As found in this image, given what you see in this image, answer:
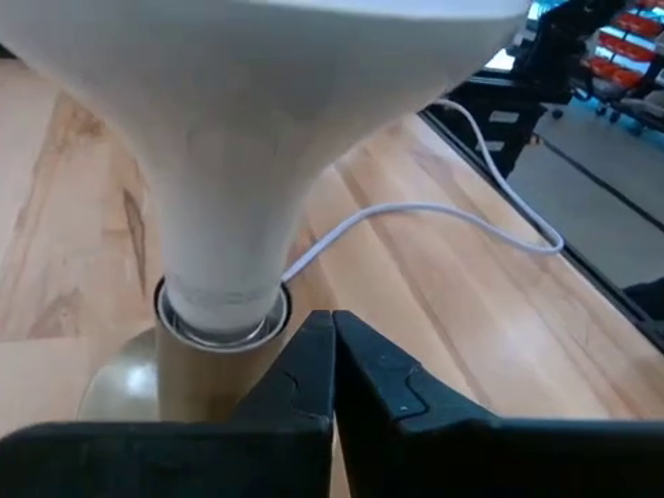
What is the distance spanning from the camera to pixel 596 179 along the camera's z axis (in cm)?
251.8

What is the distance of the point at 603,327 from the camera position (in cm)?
28.9

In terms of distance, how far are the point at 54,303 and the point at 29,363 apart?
0.04 meters

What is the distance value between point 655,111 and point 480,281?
3519mm

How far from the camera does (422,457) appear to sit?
0.05m

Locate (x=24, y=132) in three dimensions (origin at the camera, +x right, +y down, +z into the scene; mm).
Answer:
(-230, -88, 316)

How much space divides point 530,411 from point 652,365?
100 mm

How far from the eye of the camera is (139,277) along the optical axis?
0.23 metres

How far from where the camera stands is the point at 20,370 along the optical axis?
6.97 inches

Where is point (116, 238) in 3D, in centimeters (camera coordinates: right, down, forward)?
(-12.6, -0.6, 25.2)

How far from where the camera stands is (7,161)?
0.28m

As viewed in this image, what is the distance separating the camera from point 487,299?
0.935 feet

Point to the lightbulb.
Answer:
(224, 152)

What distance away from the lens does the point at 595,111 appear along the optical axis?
3383 millimetres

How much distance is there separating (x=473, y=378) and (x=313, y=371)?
0.18 meters

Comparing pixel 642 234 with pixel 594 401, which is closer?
pixel 594 401

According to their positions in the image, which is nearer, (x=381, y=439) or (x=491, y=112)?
(x=381, y=439)

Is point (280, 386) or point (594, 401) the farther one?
point (594, 401)
